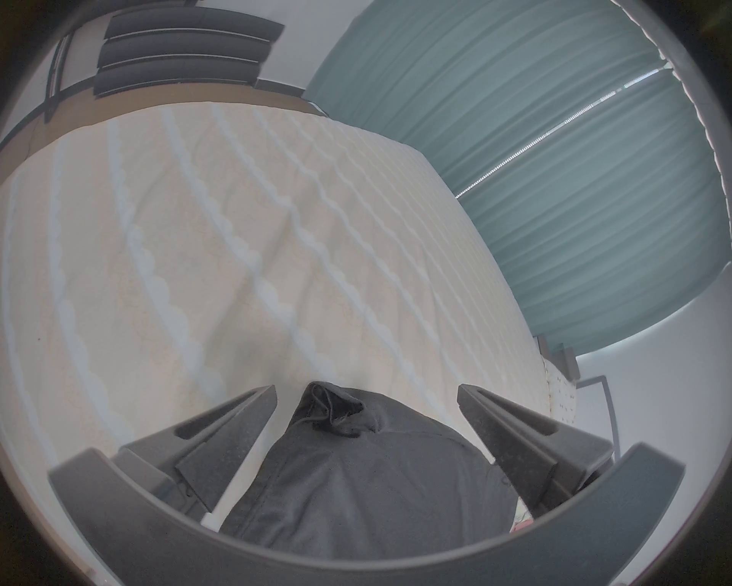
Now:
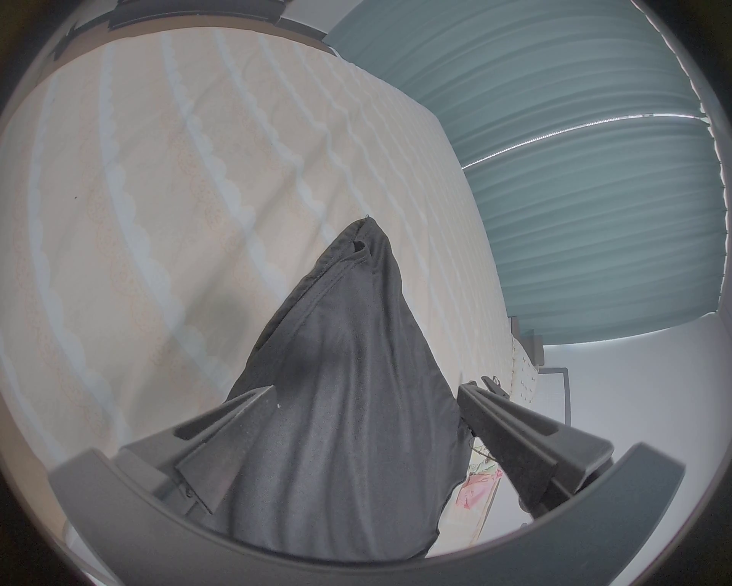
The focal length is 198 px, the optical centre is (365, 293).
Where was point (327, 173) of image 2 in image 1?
[297, 260]
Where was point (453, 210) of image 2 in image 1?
[456, 249]
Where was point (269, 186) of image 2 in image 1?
[224, 301]
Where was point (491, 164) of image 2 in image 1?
[485, 186]
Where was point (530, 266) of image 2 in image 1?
[546, 280]
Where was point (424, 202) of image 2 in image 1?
[422, 253]
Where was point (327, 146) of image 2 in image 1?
[295, 224]
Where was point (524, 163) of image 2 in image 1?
[517, 177]
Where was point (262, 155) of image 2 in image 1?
[213, 261]
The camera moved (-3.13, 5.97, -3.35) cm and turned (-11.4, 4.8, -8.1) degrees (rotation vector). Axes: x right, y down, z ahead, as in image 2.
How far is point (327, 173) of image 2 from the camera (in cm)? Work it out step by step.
Same point in image 1: (297, 260)
Lens distortion: too large to triangulate
Depth by eye ≈ 20.5 cm
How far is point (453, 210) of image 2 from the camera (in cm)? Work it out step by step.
Same point in image 1: (456, 249)
Lens distortion: too large to triangulate
Depth by eye ≈ 54.9 cm
